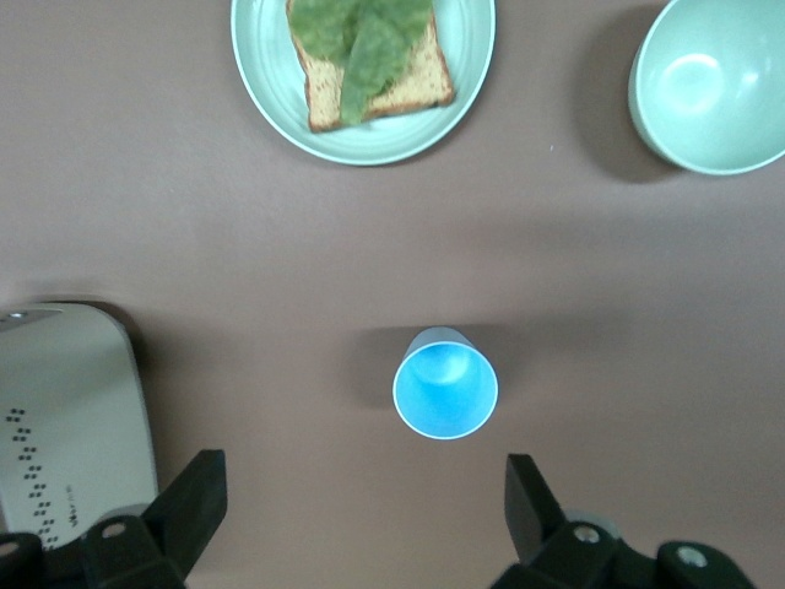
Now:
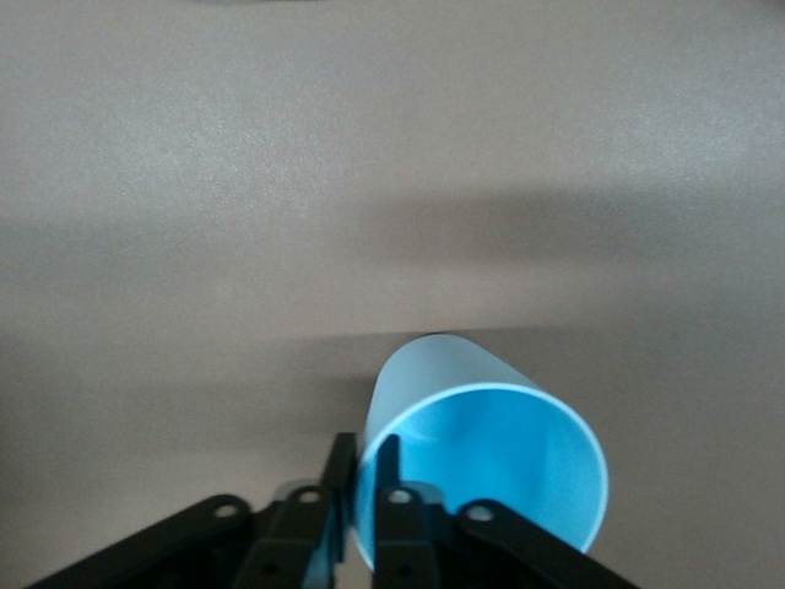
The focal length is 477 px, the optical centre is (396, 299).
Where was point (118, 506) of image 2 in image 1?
[267, 419]
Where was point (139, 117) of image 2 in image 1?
[294, 219]
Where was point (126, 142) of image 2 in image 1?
[287, 231]
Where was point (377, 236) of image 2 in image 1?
[409, 276]
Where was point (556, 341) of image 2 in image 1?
[500, 330]
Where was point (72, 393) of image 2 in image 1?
[248, 356]
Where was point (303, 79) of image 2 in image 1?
[375, 202]
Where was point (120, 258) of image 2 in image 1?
[280, 286]
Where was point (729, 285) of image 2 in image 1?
[587, 302]
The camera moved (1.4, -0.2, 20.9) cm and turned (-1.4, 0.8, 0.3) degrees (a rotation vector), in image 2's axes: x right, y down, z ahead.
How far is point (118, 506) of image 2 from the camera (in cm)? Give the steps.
Same point in image 1: (267, 419)
Lens distortion: small
Without the rotation = (267, 419) rotated by (1.4, -0.8, -0.3) degrees = (261, 408)
Shift in x = 261 - 118 = 143 px
Pixels from centre = 261 - 396 = -135 px
Depth = (focal length * move right - pixels from centre * move ahead) / shift = (477 * 1.4 - (-135) * 20.9) / 143 = (667.8 - (-2821.5)) / 143 = 3489.3 / 143 = 24.4 cm
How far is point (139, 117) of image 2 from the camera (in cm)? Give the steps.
Same point in image 1: (294, 219)
Lens distortion: small
Without the rotation = (294, 219) rotated by (1.4, -0.8, -0.3) degrees = (286, 207)
Shift in x = 286 - 139 = 147 px
Pixels from centre = 286 - 396 = -110 px
Depth = (focal length * move right - pixels from centre * move ahead) / shift = (477 * 1.4 - (-110) * 20.9) / 147 = (667.8 - (-2299)) / 147 = 2966.8 / 147 = 20.2 cm
